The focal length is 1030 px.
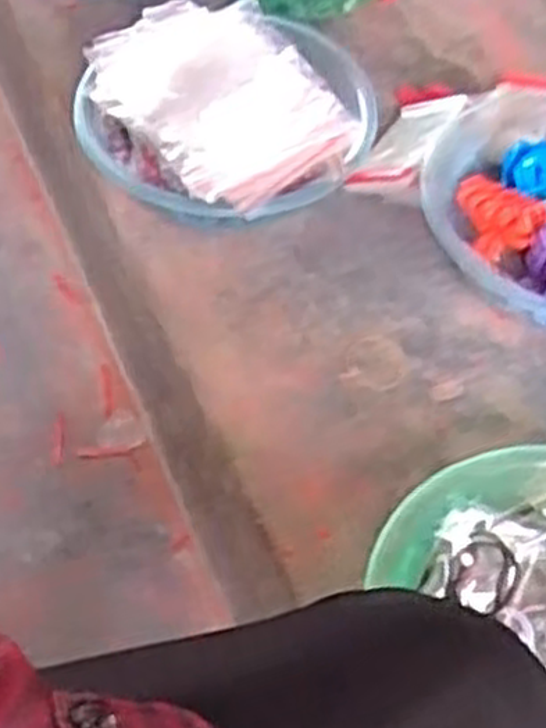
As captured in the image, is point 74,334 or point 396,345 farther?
point 74,334

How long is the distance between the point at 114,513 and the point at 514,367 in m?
0.358

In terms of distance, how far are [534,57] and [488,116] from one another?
0.236m

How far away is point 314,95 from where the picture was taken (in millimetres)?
803

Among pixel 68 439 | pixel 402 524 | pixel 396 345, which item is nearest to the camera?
pixel 402 524

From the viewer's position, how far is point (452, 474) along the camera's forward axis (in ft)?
2.156

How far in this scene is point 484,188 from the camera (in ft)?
2.770

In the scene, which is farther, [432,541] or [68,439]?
[68,439]

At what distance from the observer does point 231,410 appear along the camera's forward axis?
0.759 metres

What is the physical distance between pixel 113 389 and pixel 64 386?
0.052 meters

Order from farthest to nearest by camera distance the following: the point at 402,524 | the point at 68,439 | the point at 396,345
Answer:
the point at 68,439
the point at 396,345
the point at 402,524

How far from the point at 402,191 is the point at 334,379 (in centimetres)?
17.9

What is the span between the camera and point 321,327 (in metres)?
0.804

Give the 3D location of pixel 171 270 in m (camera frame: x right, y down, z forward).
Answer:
(-0.083, -0.075, 0.830)

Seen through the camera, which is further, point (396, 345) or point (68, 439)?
point (68, 439)

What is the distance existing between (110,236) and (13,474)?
0.238 m

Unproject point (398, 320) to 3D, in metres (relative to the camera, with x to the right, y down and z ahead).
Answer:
(0.094, -0.033, 0.811)

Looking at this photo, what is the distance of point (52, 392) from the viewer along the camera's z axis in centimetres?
96.7

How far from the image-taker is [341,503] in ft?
2.318

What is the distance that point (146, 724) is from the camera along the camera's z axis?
343mm

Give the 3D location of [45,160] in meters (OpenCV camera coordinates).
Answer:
(-0.224, -0.199, 1.002)

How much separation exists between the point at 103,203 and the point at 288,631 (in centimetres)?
50.6

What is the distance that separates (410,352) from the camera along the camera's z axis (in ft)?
2.600
